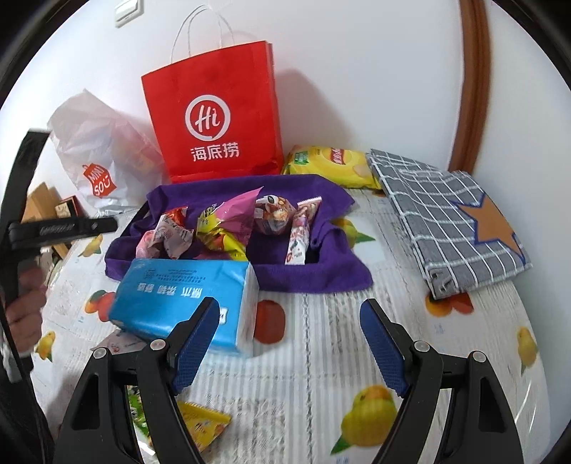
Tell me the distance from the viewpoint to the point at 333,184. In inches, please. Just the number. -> 13.8
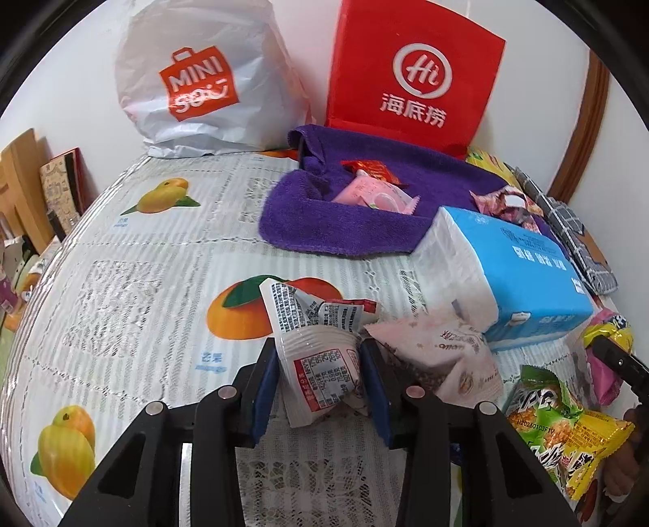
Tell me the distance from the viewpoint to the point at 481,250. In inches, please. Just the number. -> 4.5
